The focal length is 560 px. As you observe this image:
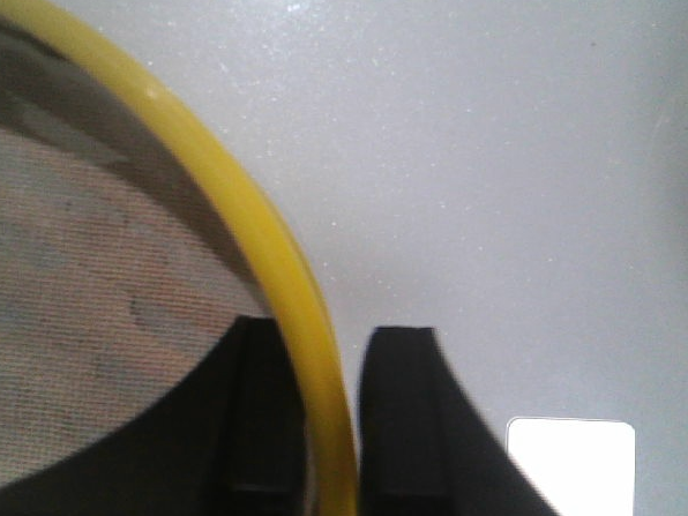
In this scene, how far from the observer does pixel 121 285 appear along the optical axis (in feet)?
0.508

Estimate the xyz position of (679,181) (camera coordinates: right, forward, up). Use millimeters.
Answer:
(101, 172, 23)

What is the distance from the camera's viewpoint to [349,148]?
0.551 ft

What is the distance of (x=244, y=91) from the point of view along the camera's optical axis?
0.548 feet

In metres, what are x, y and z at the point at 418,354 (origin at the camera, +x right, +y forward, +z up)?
(0.013, 0.103, -0.017)

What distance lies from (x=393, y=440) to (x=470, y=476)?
0.011 meters

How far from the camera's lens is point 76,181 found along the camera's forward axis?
0.504 feet

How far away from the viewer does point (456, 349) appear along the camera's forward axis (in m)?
0.168

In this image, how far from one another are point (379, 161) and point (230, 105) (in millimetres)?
47

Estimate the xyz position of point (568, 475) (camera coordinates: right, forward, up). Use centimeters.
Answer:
(6.5, 16.8, -6.3)

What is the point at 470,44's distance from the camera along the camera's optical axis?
171 millimetres

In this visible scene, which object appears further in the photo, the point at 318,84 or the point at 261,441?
the point at 318,84

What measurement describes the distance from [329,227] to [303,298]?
47 mm

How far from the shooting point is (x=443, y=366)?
0.099 m

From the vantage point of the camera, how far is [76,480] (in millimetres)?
67

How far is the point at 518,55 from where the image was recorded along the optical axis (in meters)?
0.171

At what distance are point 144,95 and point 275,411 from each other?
105 mm

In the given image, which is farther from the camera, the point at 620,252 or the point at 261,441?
the point at 620,252

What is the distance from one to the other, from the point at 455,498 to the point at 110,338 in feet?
0.375

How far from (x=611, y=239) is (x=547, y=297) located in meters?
0.026

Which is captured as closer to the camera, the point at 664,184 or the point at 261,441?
the point at 261,441
